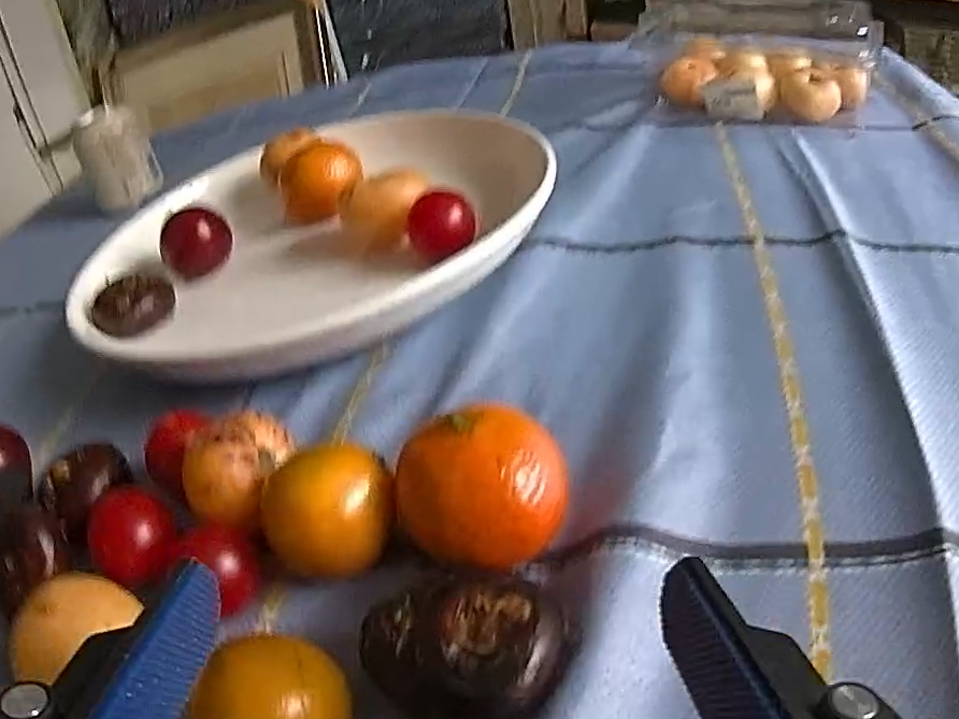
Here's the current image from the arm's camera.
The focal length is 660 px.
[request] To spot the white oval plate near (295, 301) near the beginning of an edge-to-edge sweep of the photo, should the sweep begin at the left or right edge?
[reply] left
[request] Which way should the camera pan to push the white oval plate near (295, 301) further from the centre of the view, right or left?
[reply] right
